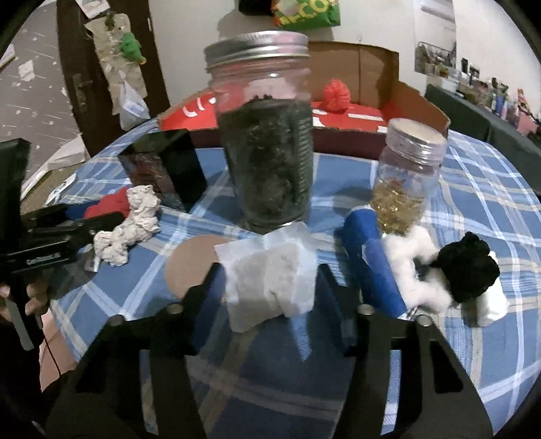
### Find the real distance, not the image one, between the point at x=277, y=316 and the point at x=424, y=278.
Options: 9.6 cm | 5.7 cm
9.6 cm

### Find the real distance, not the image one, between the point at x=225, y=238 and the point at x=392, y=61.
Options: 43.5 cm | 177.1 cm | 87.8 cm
43.5 cm

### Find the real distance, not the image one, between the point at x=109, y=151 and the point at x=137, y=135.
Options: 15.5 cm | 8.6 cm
8.6 cm

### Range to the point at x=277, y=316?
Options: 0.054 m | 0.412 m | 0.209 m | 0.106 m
0.106 m

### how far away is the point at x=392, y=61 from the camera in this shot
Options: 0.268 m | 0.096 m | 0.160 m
0.268 m

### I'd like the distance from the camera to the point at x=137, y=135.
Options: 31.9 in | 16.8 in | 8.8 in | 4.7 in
16.8 in

